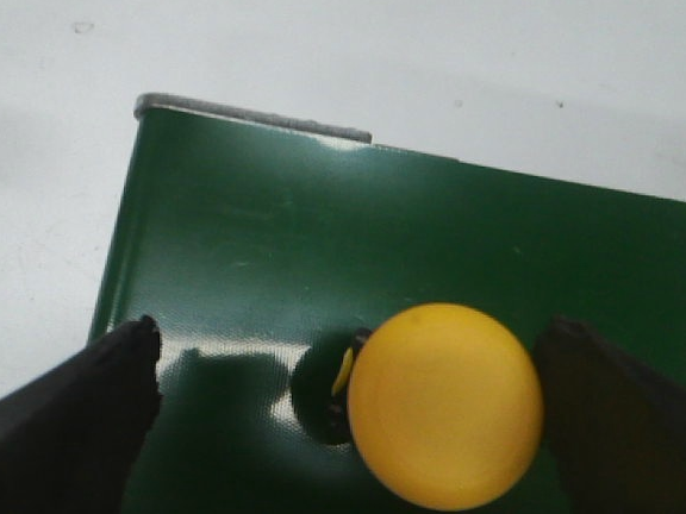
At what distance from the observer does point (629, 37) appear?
1.043 feet

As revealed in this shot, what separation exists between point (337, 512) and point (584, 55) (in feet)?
0.86

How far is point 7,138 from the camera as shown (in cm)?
25.6

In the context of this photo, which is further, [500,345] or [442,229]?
[442,229]

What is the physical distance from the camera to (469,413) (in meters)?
0.11

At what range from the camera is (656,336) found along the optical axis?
0.21m

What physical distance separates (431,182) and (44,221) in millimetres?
165

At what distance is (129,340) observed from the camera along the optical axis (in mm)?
101

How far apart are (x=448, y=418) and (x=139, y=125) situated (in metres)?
0.14

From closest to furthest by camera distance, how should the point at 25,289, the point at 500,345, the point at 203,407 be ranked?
the point at 500,345
the point at 203,407
the point at 25,289

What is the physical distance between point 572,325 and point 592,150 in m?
0.22

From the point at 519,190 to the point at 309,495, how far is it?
12.4cm

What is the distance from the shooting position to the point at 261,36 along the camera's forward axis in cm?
28.4

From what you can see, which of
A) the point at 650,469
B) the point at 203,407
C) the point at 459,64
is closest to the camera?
the point at 650,469

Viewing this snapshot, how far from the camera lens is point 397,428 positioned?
0.368 feet

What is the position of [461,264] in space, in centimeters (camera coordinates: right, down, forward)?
(4.1, 0.3, 20.1)

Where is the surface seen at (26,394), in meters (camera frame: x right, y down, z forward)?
(-0.044, 0.019, 0.084)

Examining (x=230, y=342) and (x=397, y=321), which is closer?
(x=397, y=321)

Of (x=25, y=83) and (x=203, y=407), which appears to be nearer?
(x=203, y=407)

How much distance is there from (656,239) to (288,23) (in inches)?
7.61

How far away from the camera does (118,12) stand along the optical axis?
27.5 cm

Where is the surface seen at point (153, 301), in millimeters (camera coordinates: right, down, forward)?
(-59, 14, 184)

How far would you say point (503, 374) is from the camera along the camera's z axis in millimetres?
114
